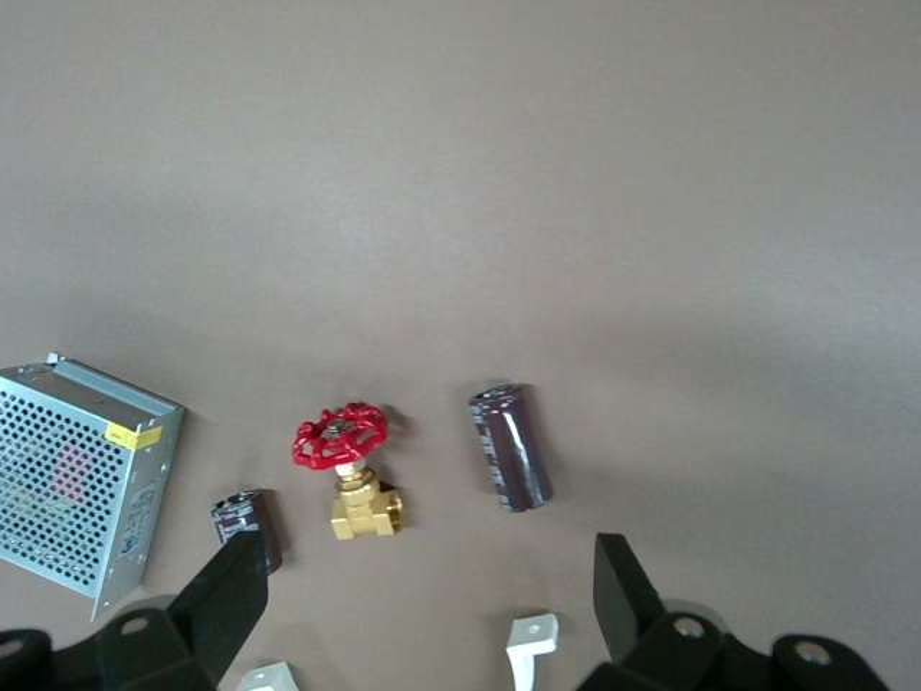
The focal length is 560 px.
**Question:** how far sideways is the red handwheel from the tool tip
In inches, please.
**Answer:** left: 2.0 in

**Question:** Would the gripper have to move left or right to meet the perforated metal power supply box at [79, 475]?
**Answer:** left

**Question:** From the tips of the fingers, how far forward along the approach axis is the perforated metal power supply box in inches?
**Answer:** approx. 5.8 in

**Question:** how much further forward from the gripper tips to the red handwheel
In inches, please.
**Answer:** approx. 4.5 in

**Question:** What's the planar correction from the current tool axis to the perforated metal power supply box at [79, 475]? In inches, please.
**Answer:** left: 8.2 in; down: 0.8 in

